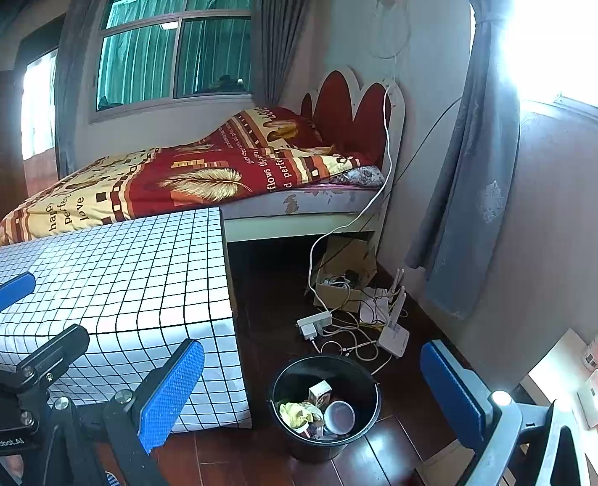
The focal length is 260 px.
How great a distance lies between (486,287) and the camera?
0.67 metres

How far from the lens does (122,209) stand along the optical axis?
2.505 feet

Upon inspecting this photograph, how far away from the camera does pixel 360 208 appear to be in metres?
1.11

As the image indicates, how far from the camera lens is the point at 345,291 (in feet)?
3.36

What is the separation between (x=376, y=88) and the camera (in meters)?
1.04

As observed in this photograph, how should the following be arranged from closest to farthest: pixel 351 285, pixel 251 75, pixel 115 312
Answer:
pixel 115 312 < pixel 351 285 < pixel 251 75

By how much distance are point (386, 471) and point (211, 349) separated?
0.58m

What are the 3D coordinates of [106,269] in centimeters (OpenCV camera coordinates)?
(-47.6, 5.2, 50.5)

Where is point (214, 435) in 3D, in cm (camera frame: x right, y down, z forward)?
(-24.9, 53.3, 54.8)

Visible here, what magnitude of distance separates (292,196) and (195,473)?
3.230 feet

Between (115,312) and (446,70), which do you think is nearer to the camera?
(115,312)

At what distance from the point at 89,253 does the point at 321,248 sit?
1.04 meters

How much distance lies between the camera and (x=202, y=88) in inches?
78.09

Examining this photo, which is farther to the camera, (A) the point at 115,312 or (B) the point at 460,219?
(B) the point at 460,219

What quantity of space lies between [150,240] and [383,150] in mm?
996

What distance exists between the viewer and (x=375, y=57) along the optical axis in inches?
42.33

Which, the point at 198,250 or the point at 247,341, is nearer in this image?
the point at 198,250

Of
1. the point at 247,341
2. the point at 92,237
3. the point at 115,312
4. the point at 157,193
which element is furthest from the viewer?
the point at 247,341

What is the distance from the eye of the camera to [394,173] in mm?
1081

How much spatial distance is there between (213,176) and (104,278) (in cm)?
54.6

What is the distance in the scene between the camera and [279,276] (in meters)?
1.26

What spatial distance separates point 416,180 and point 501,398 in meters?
1.05

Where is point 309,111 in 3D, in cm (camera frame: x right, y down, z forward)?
(7.3, -108.7, 193.5)
